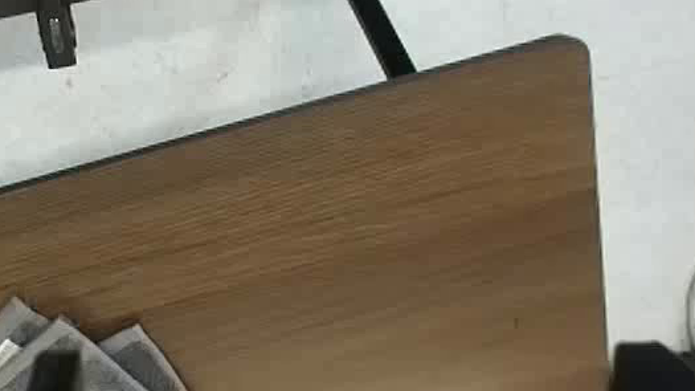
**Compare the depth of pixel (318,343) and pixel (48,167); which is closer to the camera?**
Pixel (318,343).

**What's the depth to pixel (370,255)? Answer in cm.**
69.1 centimetres.

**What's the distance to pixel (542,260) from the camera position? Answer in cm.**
73.3 centimetres.

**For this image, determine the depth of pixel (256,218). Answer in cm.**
65.7 centimetres.

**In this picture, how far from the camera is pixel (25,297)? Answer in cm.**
62.7 centimetres.

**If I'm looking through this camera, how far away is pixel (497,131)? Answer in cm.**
68.8 centimetres.

